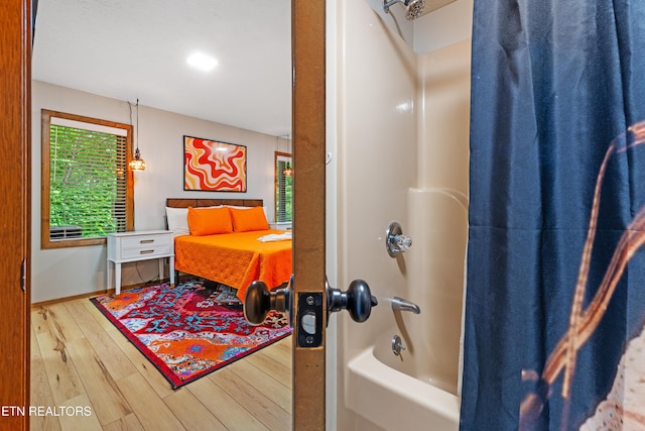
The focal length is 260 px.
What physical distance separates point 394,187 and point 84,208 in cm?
346

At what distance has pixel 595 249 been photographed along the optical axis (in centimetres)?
65

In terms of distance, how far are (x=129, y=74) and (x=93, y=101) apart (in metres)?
0.86

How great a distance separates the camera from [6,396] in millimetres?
511

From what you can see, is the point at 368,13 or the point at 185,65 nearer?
the point at 368,13

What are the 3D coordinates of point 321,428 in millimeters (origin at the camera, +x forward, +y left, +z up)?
(385, 1, -309)

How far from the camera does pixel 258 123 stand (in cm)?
412

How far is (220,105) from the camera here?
135 inches

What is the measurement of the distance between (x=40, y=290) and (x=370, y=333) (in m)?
3.45

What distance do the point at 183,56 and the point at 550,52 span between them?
8.52 feet

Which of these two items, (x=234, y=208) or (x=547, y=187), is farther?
(x=234, y=208)

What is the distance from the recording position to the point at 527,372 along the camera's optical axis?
68 cm

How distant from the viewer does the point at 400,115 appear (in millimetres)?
1331

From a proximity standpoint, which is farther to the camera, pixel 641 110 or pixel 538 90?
pixel 538 90

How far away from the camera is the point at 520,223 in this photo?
2.39 ft

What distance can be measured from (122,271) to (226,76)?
260 centimetres

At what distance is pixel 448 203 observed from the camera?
1435 millimetres

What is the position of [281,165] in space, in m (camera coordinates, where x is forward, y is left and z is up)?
(4.96, 0.76, 0.94)

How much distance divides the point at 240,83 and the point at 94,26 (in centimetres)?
119

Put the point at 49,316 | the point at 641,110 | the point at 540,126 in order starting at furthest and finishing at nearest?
1. the point at 49,316
2. the point at 540,126
3. the point at 641,110

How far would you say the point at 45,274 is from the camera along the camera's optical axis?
2715 millimetres

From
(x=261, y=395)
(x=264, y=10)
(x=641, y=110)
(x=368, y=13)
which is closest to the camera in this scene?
(x=641, y=110)

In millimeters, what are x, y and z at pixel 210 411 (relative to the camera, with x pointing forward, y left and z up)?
(1370, 581, -1011)
